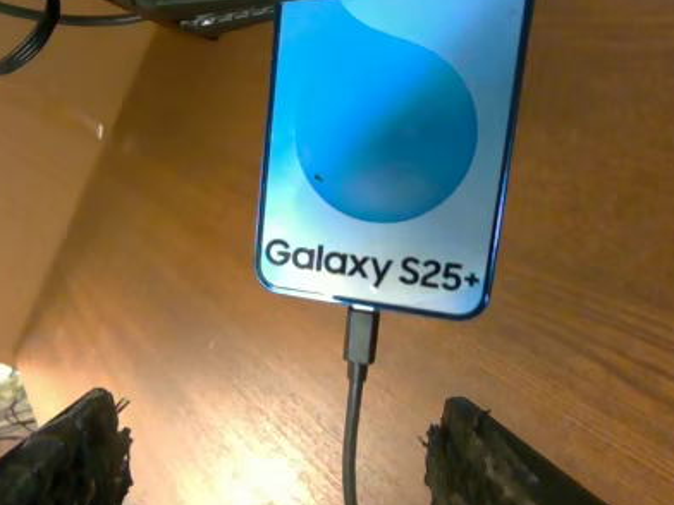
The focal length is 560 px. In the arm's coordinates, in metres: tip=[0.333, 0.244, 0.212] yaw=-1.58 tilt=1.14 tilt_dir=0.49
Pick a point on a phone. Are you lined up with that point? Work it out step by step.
Phone: pixel (399, 57)
Going straight down, the gripper lands at: (669, 478)
Error right in the picture ≈ 0.006 m, after correcting for the viewing angle (in raw pixels, the point is left of the landing spot)
Error up in the picture ≈ 0.107 m
Picture right, in the arm's axes = (cos(yaw), sin(yaw)) = (cos(-1.58), sin(-1.58)) = (-0.009, -1.000)
Picture up, in the arm's axes = (-sin(yaw), cos(yaw)) = (1.000, -0.009)
Move = error right × picture right + error up × picture up = 0.006 × (-0.009, -1.000) + 0.107 × (1.000, -0.009) = (0.107, -0.007) m
Target = tip + move = (0.333, 0.244) + (0.107, -0.007) = (0.440, 0.237) m
Distance to move = √(0.107² + (-0.007)²) = 0.107 m
Lined up (within 0.02 m)? 0.107 ≥ 0.02, so no
